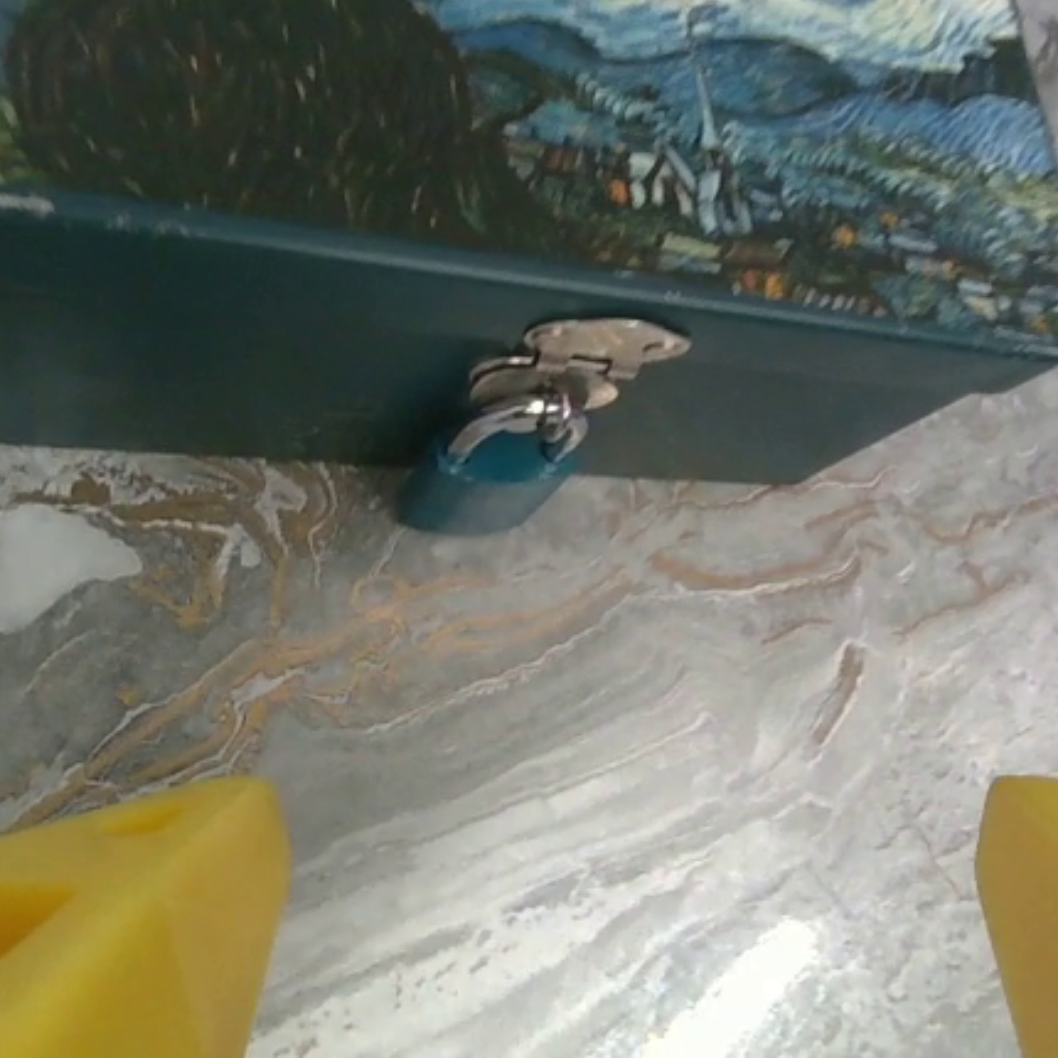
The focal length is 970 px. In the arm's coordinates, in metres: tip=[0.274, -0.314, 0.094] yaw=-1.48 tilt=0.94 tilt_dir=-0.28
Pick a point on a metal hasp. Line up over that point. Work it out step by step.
Metal hasp: at (599, 345)
Going straight down, the gripper lands at: (422, 850)
Offset right in the picture ~ 0.001 m
Offset up in the picture ~ 0.060 m
Picture right, in the arm's axes = (cos(yaw), sin(yaw)) = (cos(-1.48), sin(-1.48)) = (0.091, -0.996)
Picture up, in the arm's axes = (-sin(yaw), cos(yaw)) = (0.996, 0.091)
Move = offset right * picture right + offset up * picture up = 0.001 * (0.091, -0.996) + 0.060 * (0.996, 0.091) = (0.060, 0.004) m
New position = tip + move = (0.274, -0.314) + (0.060, 0.004) = (0.334, -0.310) m
Length of the move = sqrt(0.060**2 + 0.004**2) = 0.060 m
Lined up before the move (within 0.02 m)? 0.060 >= 0.02, so no
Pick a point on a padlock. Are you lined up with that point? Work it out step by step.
Padlock: at (483, 476)
Going straight down, the gripper lands at: (422, 850)
Offset right in the picture ~ -0.002 m
Offset up in the picture ~ 0.055 m
Picture right, in the arm's axes = (cos(yaw), sin(yaw)) = (cos(-1.48), sin(-1.48)) = (0.091, -0.996)
Picture up, in the arm's axes = (-sin(yaw), cos(yaw)) = (0.996, 0.091)
Move = offset right * picture right + offset up * picture up = -0.002 * (0.091, -0.996) + 0.055 * (0.996, 0.091) = (0.055, 0.007) m
New position = tip + move = (0.274, -0.314) + (0.055, 0.007) = (0.329, -0.307) m
Length of the move = sqrt(0.055**2 + 0.007**2) = 0.055 m
Lined up (within 0.02 m)? 0.055 >= 0.02, so no
